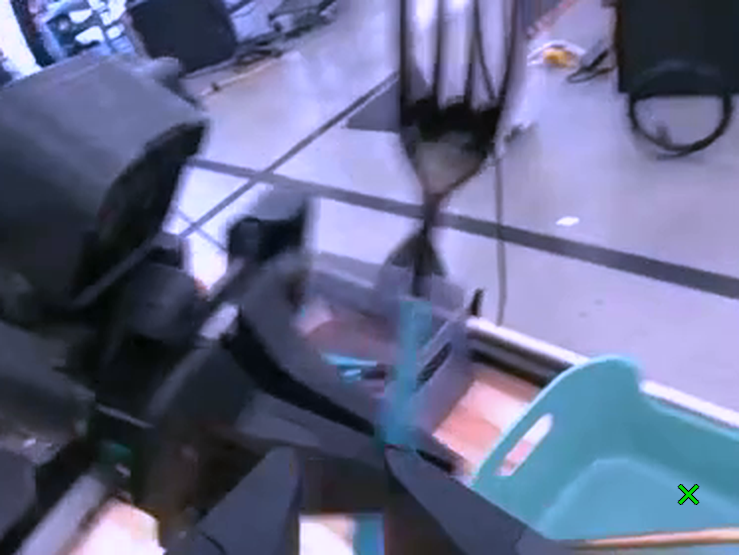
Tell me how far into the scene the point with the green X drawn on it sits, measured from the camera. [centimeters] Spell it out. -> thirty-seven centimetres
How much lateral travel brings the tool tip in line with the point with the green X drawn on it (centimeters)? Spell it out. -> right twenty-three centimetres
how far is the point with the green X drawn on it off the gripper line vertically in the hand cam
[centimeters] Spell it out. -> down fifteen centimetres
